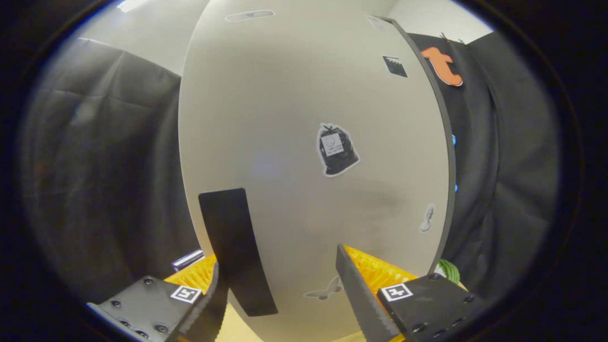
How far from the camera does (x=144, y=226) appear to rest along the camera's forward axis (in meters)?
0.517

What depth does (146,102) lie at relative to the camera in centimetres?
55.8

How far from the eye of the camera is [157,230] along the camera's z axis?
1.865 feet

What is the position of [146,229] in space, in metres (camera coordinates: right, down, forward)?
(-0.659, 0.278, 0.522)

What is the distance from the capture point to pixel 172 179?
2.254 ft

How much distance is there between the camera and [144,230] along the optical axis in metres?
0.514

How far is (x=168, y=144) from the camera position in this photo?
68.8 centimetres

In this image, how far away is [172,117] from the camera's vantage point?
2.334ft

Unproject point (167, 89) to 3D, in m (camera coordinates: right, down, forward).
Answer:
(-0.698, -0.498, 0.671)

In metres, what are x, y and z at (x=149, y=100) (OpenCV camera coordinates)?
(-0.716, -0.389, 0.570)

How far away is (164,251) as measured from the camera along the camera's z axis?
0.564 metres

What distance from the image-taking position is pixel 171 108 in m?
0.705
